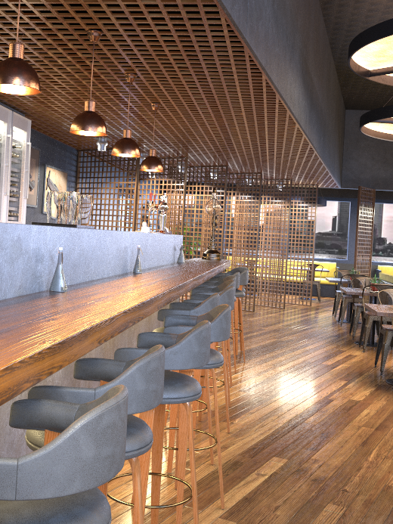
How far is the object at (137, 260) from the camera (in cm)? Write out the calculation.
Edge pixels: (137, 245), (137, 274)
True span ~ 21.2 cm
Span in pixels = 274 - 245 = 29 px
Focal length ~ 670 px
Distance from the camera = focal length * true span / span in pixels = 670 * 21.2 / 29 = 489.8 cm
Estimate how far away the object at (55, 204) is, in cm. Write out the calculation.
Edge pixels: (56, 191), (52, 222)
True span ~ 18.4 cm
Span in pixels = sqrt((56 - 52)**2 + (222 - 191)**2) = 31 px
Distance from the camera = focal length * true span / span in pixels = 670 * 18.4 / 31 = 397.7 cm
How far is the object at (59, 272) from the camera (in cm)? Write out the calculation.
Edge pixels: (58, 248), (58, 292)
True span ~ 20.7 cm
Span in pixels = 292 - 248 = 44 px
Distance from the camera = focal length * true span / span in pixels = 670 * 20.7 / 44 = 315.2 cm
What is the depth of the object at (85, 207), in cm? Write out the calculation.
Edge pixels: (86, 193), (84, 225)
True span ~ 20.0 cm
Span in pixels = sqrt((86 - 84)**2 + (225 - 193)**2) = 32 px
Distance from the camera = focal length * true span / span in pixels = 670 * 20.0 / 32 = 418.8 cm
